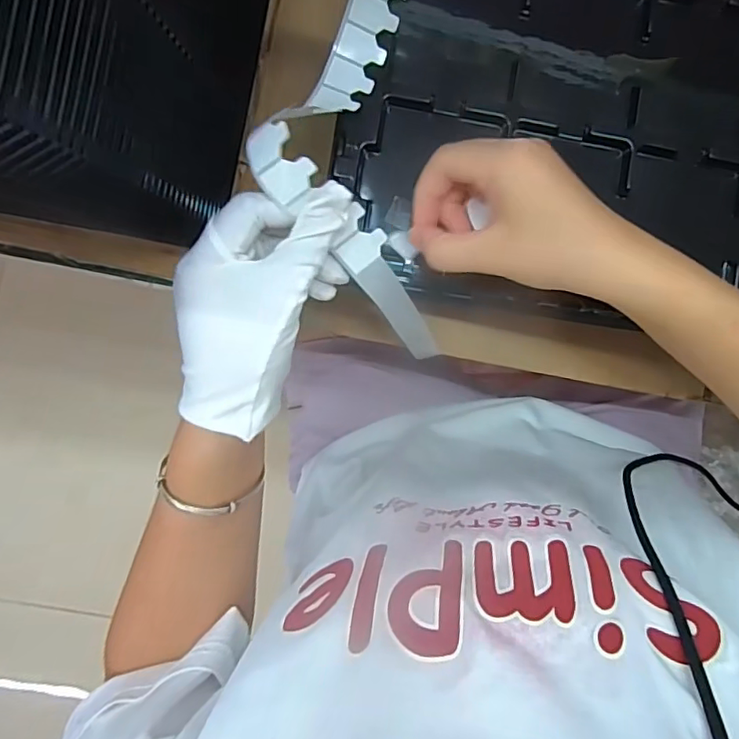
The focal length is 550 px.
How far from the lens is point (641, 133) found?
0.315m

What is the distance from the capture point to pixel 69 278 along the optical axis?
4.088 ft

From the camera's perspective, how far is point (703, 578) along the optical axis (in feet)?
0.957

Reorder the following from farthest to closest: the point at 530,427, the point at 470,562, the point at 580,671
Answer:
the point at 530,427 → the point at 470,562 → the point at 580,671

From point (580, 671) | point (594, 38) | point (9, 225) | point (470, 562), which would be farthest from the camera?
point (9, 225)

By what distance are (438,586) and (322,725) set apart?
0.247 feet

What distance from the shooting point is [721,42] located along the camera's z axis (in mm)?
309

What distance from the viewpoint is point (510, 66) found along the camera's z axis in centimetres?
32.3

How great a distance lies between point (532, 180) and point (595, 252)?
0.159 feet

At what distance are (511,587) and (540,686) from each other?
0.161 ft

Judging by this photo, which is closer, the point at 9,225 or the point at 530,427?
the point at 9,225

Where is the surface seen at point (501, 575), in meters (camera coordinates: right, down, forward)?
(0.072, 0.105, 0.284)

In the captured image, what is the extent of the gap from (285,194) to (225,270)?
50 mm

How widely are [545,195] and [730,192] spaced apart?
174mm

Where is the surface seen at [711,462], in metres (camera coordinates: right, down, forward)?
(0.565, 0.152, 0.823)

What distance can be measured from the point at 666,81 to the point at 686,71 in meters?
0.015

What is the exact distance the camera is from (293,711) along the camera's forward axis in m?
0.244

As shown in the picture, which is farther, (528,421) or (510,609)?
(528,421)

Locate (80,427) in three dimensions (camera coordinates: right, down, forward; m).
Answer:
(-0.597, 0.114, 1.329)

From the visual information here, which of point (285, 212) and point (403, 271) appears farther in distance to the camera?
point (403, 271)

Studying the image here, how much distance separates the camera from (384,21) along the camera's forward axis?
12.21 inches

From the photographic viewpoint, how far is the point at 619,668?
229mm

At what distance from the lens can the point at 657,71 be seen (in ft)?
1.031
